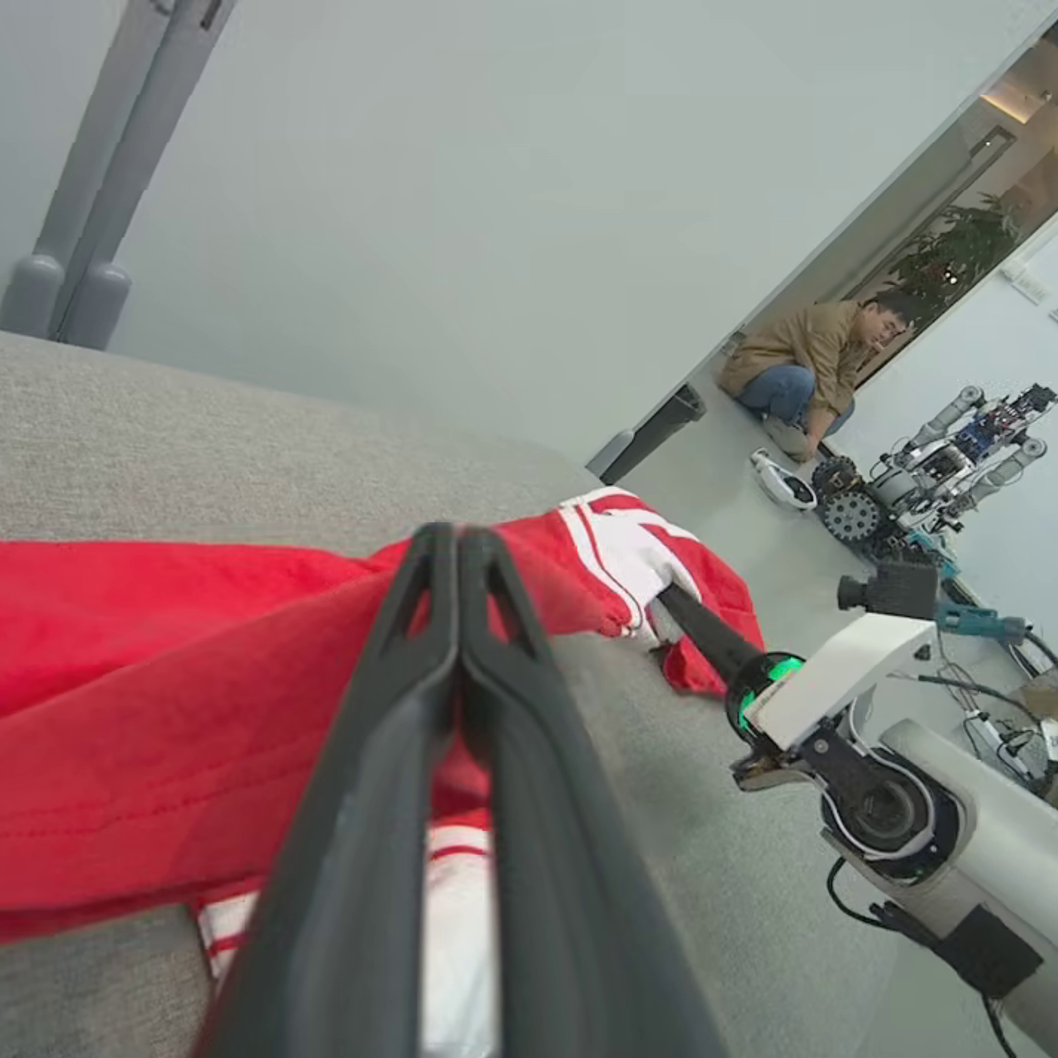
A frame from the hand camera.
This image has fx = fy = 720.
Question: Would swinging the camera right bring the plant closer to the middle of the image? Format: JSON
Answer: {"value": "yes"}

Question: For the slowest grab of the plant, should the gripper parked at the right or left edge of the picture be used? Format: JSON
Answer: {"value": "left"}

